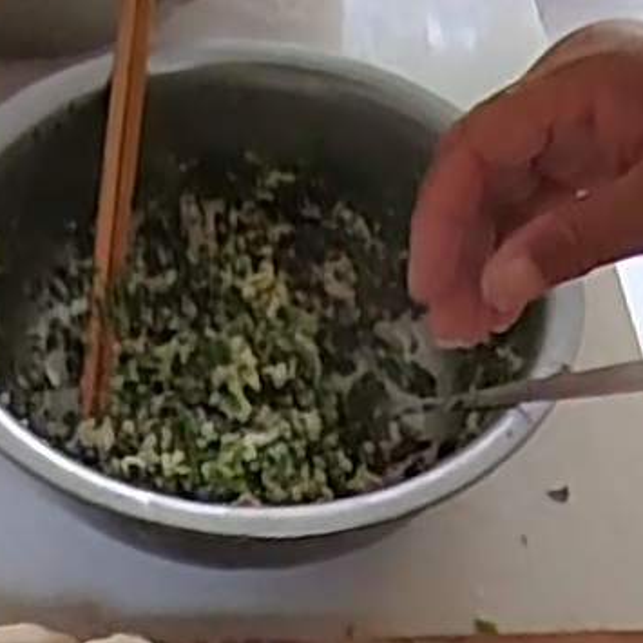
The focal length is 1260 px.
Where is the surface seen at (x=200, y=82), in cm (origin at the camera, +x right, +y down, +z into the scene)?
(-5.7, -11.2, 59.1)

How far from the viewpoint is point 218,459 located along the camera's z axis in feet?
1.594

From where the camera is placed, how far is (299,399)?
1.727 feet

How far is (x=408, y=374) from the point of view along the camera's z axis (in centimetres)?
59.3

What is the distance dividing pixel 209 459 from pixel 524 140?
20.4 centimetres

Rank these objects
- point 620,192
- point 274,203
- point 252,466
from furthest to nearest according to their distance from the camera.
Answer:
point 274,203 > point 252,466 > point 620,192

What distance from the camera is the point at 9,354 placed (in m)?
0.555

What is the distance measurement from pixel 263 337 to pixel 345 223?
0.342ft

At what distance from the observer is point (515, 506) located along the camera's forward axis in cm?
54.9

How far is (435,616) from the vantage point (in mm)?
525

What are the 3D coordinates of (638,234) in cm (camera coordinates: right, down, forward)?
(8.6, -2.3, 34.5)

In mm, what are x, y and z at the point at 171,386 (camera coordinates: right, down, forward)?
(-64, 28, 533)

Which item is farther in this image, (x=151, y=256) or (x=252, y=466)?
(x=151, y=256)

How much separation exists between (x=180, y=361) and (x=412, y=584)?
13.8cm

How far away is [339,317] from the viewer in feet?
1.953

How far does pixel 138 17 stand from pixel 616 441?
28.6 centimetres

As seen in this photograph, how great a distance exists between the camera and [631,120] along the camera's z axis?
0.337 m

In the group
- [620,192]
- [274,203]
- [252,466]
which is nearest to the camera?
[620,192]

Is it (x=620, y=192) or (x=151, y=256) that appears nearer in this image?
(x=620, y=192)

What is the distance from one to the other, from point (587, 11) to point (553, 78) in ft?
5.691

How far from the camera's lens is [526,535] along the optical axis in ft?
1.786

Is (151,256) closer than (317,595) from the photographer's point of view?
No

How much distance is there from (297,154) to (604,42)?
291 mm
